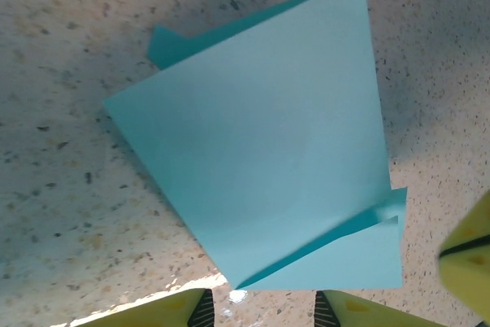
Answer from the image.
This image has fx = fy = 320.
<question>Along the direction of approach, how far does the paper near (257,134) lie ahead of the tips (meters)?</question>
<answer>0.050 m ahead.</answer>
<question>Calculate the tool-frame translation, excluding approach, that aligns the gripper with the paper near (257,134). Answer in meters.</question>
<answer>It's 0.003 m to the left and 0.035 m up in the gripper's frame.</answer>
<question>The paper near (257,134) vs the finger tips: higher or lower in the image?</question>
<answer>In the image, the paper near (257,134) appears higher than the finger tips.</answer>
